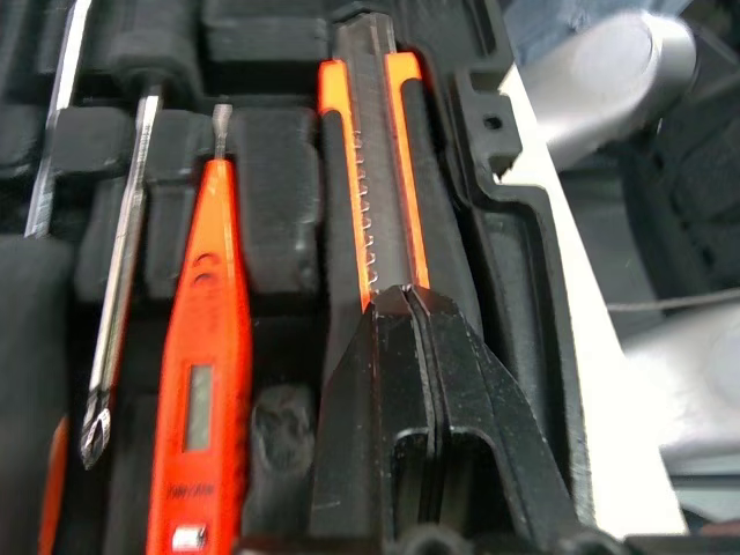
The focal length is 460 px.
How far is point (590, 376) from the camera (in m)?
0.119
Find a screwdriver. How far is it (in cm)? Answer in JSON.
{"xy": [199, 480], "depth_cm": 8.4}
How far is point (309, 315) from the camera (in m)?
0.110
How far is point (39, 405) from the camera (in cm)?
8.8
